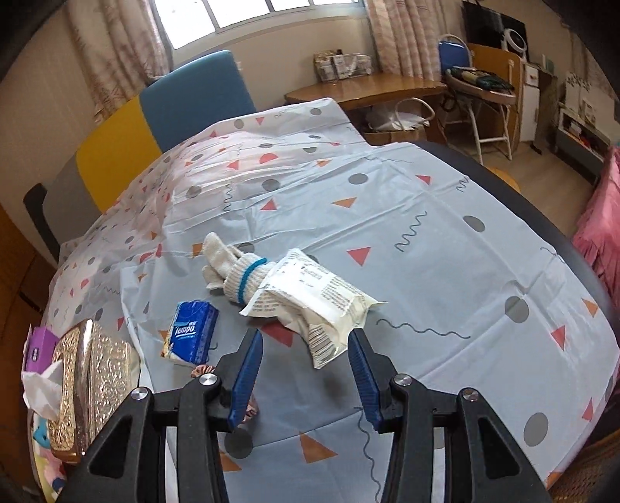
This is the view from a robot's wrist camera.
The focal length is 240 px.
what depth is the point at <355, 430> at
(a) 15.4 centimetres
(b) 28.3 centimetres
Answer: (a) 15.4 centimetres
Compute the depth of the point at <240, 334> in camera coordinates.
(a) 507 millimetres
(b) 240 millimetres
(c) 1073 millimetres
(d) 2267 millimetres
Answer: (b) 240 millimetres
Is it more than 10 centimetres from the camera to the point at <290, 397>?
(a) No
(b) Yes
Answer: (b) Yes
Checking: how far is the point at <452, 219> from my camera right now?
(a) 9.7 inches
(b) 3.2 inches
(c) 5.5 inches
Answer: (a) 9.7 inches
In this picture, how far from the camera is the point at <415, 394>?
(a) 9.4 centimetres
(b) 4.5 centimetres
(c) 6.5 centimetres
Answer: (c) 6.5 centimetres
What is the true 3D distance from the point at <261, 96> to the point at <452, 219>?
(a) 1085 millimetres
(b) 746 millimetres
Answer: (a) 1085 millimetres
